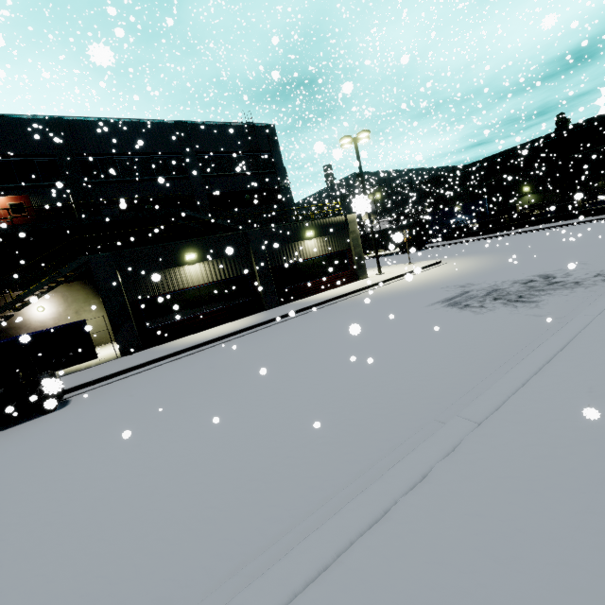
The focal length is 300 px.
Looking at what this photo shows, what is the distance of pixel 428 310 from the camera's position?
11211 mm

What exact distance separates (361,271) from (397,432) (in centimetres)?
1896

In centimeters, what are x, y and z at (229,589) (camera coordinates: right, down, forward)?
(-70, 275, 290)

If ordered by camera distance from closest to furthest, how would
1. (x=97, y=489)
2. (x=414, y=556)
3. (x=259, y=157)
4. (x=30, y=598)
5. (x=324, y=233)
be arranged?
(x=414, y=556) < (x=30, y=598) < (x=97, y=489) < (x=324, y=233) < (x=259, y=157)

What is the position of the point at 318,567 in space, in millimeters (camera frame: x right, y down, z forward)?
(139, 2359, 2691)

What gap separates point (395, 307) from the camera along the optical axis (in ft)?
42.0

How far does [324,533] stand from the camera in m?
2.99

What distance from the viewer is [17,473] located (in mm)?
6262

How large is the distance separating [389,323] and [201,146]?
73.4ft

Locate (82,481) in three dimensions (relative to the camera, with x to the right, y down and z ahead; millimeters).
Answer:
(-3934, 3206, 5414)

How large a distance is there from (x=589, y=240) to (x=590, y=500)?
72.0 feet

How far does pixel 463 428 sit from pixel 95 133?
26.9 metres

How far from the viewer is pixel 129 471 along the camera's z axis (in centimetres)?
540

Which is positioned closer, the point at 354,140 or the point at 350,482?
the point at 350,482

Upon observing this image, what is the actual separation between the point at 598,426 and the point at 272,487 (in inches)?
162

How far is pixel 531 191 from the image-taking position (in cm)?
3566

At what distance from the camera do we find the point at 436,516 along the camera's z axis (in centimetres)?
294

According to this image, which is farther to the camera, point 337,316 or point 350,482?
point 337,316

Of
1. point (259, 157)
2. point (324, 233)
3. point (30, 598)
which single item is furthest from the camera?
point (259, 157)

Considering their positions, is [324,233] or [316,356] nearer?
[316,356]

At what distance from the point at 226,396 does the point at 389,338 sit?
16.2 feet

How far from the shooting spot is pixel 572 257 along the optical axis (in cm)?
1455

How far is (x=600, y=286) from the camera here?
9383 mm
